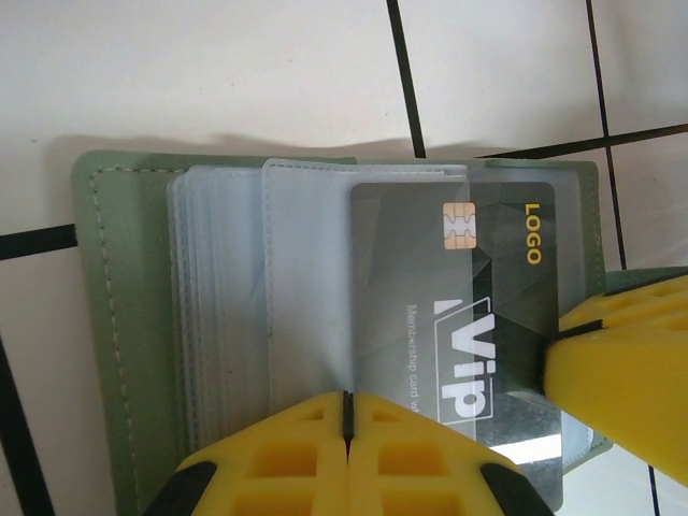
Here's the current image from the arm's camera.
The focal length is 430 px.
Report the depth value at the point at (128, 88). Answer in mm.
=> 79
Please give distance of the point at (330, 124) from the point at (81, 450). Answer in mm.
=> 84
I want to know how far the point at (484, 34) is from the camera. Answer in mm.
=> 130
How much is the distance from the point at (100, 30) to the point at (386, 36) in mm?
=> 67
